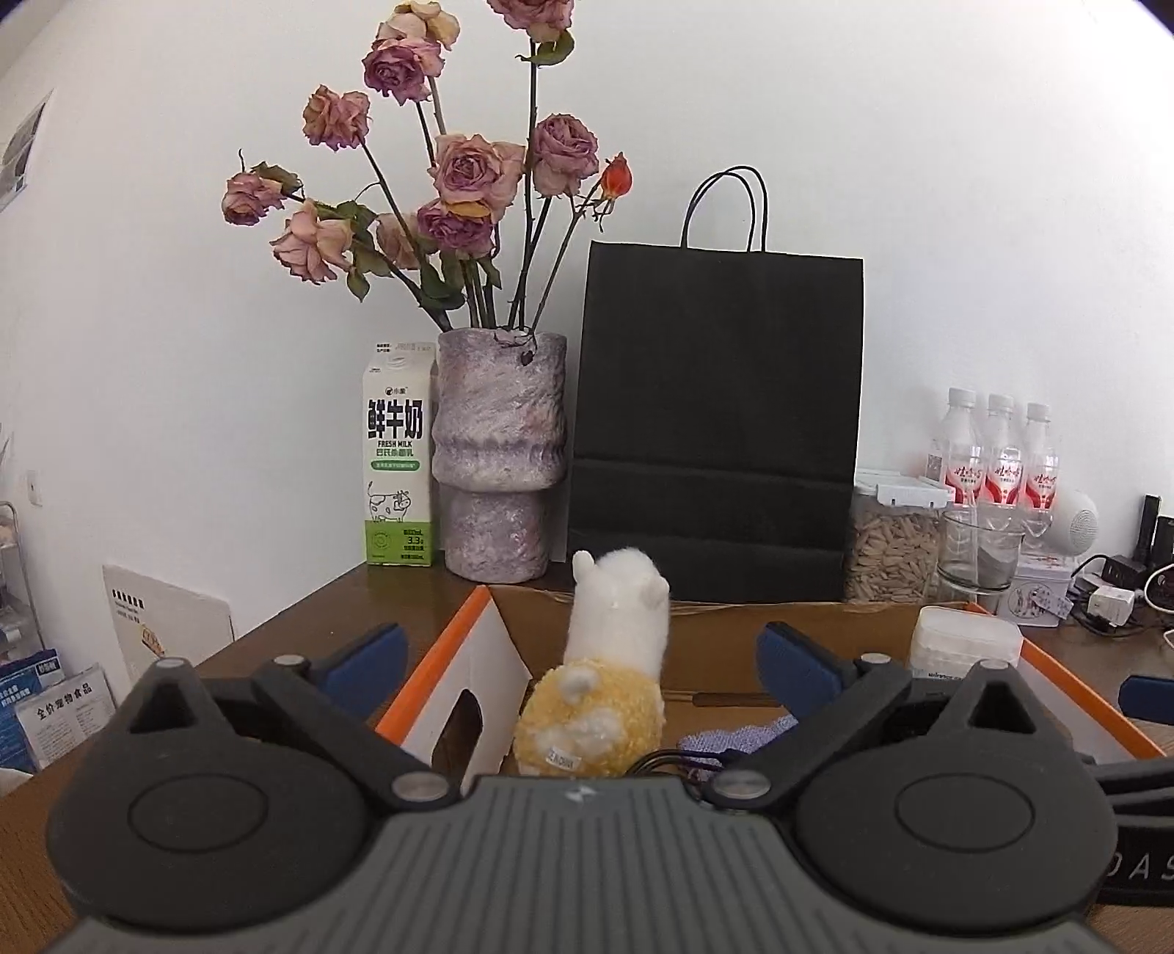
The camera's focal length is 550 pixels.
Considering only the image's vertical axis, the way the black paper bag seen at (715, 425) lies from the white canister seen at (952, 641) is up.
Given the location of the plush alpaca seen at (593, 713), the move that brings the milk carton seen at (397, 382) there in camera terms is 18.8cm to the right, 19.0cm down and 32.8cm back.
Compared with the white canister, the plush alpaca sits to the left in the photo.
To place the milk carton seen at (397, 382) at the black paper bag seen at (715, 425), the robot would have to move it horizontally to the right in the image.
